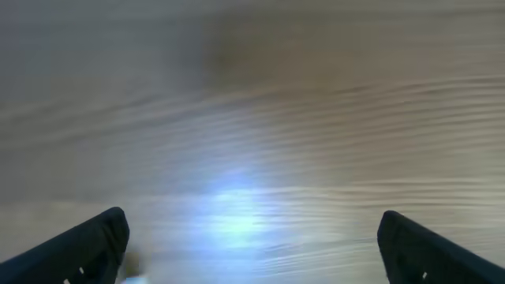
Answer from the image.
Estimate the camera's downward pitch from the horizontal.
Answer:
87 degrees.
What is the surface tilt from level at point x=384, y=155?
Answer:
0 degrees.
